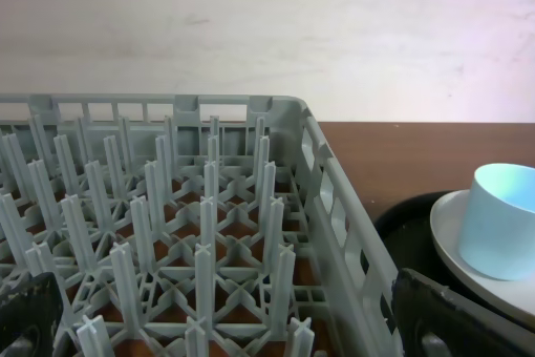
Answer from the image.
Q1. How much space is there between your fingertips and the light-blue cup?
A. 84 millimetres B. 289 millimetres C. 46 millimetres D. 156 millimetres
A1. B. 289 millimetres

